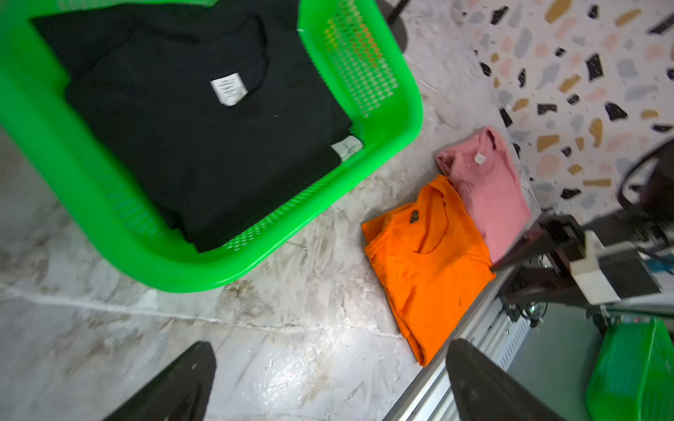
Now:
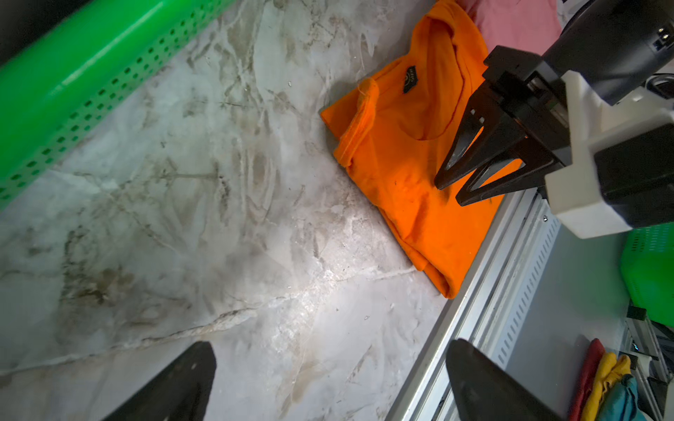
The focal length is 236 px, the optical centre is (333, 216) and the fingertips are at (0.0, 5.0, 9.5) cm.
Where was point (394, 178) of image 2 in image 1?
[397, 271]
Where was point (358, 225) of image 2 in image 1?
[370, 294]
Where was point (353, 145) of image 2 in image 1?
[377, 247]
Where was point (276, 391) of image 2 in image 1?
[301, 386]
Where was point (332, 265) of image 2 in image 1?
[350, 315]
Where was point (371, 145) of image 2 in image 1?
[387, 249]
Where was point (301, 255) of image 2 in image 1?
[334, 303]
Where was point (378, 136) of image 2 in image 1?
[391, 245]
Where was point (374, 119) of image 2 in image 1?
[391, 235]
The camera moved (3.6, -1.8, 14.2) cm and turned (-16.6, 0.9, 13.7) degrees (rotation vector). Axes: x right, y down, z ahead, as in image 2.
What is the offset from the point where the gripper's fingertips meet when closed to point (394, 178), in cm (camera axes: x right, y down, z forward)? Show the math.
Same point in image 1: (397, 271)
Lens distortion: small
Corrected for the turn = (397, 271) rotated by (16.6, -0.9, -13.7) degrees = (395, 186)
Parallax in y = 186 - 178 = 8 px, too small to triangulate
Estimated depth ≈ 21.3 cm
Right of the camera ≈ 5.6 cm
Down from the camera ≈ -3.2 cm
From the fingertips = (right, down, depth) - fingertips = (5.6, -3.2, 21.3) - (0.0, 5.0, 9.5) = (5.6, -8.2, 11.8) cm
Between the fingers? no
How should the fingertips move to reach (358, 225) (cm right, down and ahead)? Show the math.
Same point in image 1: (370, 294)
Lens distortion: small, but non-square pixels can throw off triangulation
Estimated depth ≈ 21.7 cm
Right of the camera = (x - centre x) * depth / focal length = (358 - 333) * 21.7 / 236 = 2.3 cm
Down from the camera = (y - centre y) * depth / focal length = (225 - 216) * 21.7 / 236 = 0.8 cm
From the fingertips = (right, down, depth) - fingertips = (2.3, 0.8, 21.7) - (0.0, 5.0, 9.5) = (2.3, -4.2, 12.2) cm
Between the fingers? no
